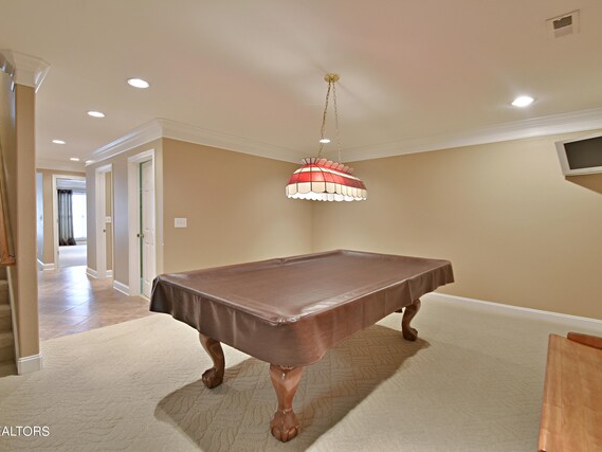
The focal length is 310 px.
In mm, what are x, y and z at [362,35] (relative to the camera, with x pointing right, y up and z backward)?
(383, 1200, -1936)

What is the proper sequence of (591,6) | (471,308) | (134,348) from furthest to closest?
(471,308), (134,348), (591,6)

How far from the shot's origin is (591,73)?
8.22 ft

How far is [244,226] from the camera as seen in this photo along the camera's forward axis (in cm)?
469

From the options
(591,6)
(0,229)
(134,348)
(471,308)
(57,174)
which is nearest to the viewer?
(591,6)

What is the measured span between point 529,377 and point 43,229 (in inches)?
334

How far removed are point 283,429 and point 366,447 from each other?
0.46m

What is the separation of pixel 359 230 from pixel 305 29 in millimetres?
3713

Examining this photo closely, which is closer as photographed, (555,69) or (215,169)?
(555,69)

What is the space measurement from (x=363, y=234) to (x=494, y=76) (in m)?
3.01

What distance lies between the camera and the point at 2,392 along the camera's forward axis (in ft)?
6.71

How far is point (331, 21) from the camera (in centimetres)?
179

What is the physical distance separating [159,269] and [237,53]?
9.08ft

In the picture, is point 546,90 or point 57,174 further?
point 57,174

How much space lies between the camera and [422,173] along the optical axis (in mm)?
4555

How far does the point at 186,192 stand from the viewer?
3.92m

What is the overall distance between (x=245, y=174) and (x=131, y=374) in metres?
3.07

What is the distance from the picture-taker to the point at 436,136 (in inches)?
170

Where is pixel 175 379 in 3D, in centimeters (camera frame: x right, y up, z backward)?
(-96, -116, -229)

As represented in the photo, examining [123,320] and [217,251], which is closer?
[123,320]

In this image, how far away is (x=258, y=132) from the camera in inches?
164

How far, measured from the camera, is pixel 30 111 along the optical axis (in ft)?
7.52

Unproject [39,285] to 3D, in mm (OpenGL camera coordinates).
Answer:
(-4432, -1003, -5056)
